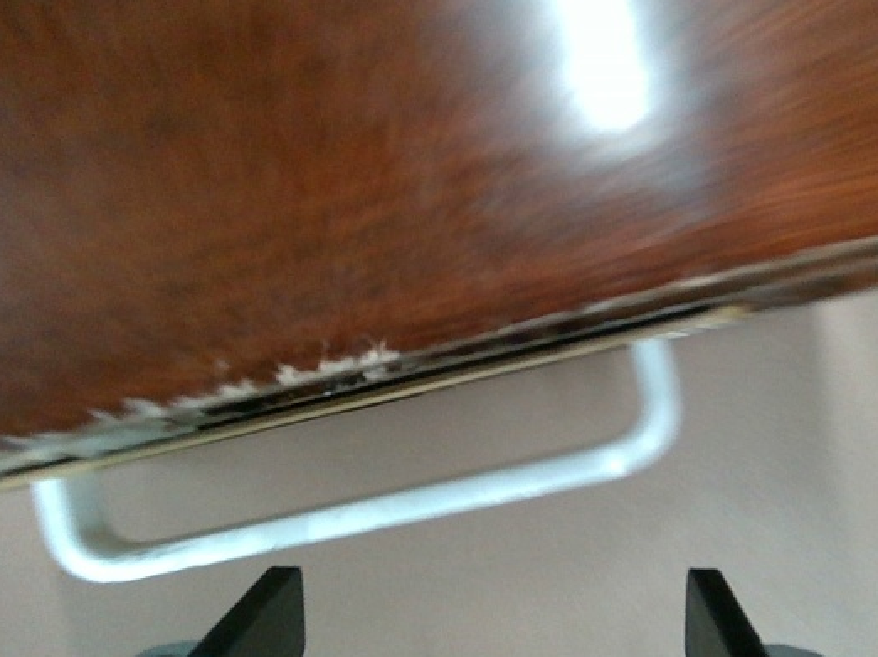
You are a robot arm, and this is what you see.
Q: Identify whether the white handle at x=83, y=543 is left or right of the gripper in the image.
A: Left, no doubt.
